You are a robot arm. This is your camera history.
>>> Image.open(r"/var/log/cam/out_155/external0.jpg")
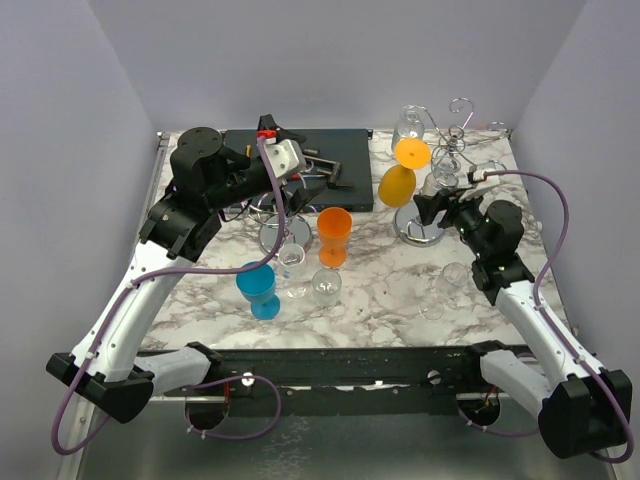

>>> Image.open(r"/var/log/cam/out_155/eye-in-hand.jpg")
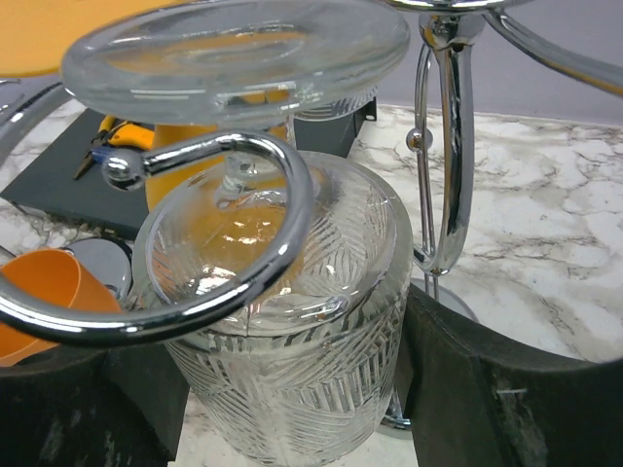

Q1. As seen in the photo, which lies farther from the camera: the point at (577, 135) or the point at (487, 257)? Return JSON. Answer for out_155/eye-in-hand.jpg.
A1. {"answer": "point at (577, 135)"}

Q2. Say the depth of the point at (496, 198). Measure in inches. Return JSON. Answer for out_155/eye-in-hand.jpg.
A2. {"answer_in": 17.6}

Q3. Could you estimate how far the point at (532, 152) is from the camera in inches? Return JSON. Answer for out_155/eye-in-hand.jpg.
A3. {"answer_in": 18.9}

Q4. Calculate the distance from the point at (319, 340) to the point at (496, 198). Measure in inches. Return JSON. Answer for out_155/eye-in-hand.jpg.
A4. {"answer_in": 17.0}

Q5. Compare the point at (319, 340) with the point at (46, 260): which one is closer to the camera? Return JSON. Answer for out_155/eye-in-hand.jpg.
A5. {"answer": "point at (319, 340)"}

